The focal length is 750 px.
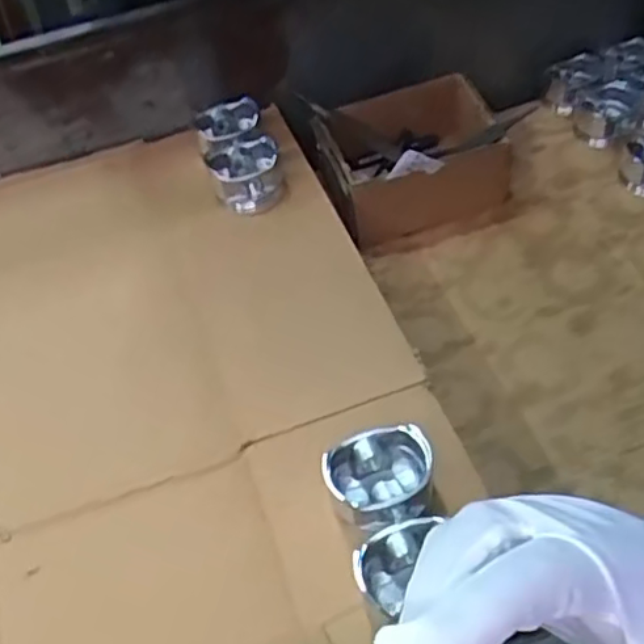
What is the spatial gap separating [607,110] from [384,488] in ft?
2.089

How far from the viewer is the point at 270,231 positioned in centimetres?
75.8

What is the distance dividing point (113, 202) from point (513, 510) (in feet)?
2.183

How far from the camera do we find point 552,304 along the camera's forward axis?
2.630ft

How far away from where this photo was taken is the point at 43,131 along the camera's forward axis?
0.843m

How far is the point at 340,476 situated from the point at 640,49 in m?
0.774

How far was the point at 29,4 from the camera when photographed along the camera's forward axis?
1.305 metres

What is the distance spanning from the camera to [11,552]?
562 millimetres

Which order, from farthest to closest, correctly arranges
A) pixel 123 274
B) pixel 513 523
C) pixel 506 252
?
pixel 506 252 → pixel 123 274 → pixel 513 523

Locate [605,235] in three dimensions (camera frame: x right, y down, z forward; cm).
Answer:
(32.1, -9.8, 84.6)

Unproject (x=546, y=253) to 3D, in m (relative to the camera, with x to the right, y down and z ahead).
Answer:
(0.252, -0.076, 0.839)

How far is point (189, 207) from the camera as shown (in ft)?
2.663

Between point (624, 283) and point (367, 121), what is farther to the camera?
point (367, 121)

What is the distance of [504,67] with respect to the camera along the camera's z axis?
3.398 feet

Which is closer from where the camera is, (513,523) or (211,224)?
(513,523)

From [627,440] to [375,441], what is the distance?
0.937ft

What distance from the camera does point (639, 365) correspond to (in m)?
0.734

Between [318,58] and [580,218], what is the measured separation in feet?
1.192

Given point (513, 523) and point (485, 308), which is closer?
point (513, 523)

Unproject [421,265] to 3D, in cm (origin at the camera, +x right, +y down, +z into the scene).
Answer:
(11.1, -6.2, 83.8)

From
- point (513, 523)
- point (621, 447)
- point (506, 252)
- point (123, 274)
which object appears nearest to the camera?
point (513, 523)

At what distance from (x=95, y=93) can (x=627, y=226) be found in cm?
60.3

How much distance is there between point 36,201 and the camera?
32.20 inches
